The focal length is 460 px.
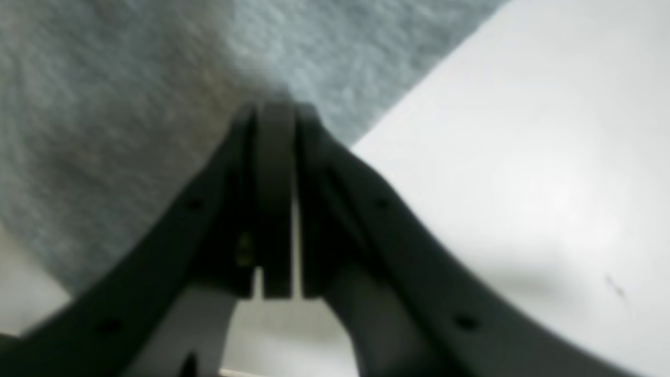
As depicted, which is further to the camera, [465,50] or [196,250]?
[465,50]

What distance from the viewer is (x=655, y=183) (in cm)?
11.4

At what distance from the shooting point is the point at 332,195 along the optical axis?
0.087 meters

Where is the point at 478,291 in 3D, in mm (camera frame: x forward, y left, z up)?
(68, -20, -14)

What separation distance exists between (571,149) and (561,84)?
0.62 inches

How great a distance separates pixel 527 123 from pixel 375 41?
41mm

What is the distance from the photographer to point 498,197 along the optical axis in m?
0.118

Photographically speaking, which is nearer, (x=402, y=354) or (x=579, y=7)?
(x=402, y=354)

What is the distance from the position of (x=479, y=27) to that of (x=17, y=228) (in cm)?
12.5

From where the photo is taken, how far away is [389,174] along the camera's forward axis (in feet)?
0.390

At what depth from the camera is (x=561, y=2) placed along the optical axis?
108mm

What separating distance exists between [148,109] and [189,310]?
67 mm

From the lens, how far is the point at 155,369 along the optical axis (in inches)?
2.31

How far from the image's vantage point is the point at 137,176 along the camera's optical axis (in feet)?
0.383

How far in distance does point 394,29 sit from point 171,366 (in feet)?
0.285

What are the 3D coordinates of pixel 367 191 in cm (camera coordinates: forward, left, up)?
(8.6, -0.6, 0.0)

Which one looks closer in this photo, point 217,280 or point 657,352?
point 217,280

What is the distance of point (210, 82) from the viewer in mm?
116

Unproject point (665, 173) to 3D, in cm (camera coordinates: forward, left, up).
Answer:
(11.3, -7.6, 0.4)

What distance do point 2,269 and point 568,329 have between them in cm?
16.2

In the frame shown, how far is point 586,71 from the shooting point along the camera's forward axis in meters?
0.111
